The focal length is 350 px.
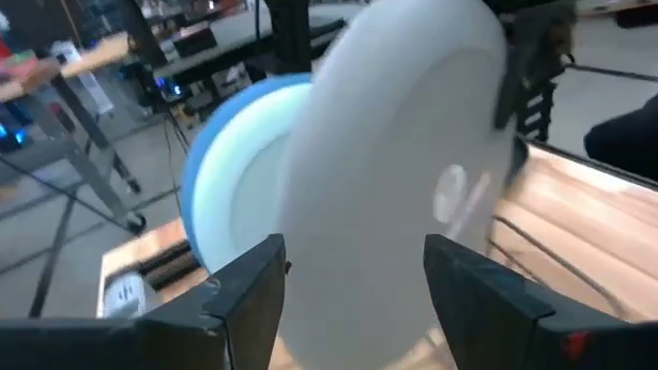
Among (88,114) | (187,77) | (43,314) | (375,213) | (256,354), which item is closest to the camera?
(256,354)

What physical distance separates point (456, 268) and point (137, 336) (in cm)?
7.2

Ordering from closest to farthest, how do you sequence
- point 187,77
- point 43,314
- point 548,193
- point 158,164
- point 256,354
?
point 256,354, point 548,193, point 187,77, point 43,314, point 158,164

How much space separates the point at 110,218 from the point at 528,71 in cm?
273.6

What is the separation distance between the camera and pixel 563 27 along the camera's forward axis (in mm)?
225

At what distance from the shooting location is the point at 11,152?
1.757 meters

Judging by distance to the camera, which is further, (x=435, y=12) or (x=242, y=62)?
(x=242, y=62)

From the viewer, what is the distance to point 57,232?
8.040 ft

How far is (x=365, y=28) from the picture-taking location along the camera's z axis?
15.3cm

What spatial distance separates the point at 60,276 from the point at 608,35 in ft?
13.452

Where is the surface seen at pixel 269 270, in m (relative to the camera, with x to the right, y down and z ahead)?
(-0.014, 0.019, 0.079)

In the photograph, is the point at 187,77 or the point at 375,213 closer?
the point at 375,213

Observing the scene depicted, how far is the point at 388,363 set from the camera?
0.225 m

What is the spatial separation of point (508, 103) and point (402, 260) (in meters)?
0.135

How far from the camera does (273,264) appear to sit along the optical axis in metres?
0.083

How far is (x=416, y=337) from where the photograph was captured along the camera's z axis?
0.244m

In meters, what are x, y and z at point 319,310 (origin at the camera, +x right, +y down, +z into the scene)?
(-0.005, 0.061, 0.167)

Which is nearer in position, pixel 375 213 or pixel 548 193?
pixel 375 213

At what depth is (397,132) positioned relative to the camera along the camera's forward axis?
0.165 meters

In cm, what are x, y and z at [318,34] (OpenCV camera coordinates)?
(-3.3, -46.4, 107.5)

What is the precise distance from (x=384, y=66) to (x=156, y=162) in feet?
10.169

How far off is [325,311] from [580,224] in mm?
438

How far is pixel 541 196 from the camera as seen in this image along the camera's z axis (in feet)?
1.673
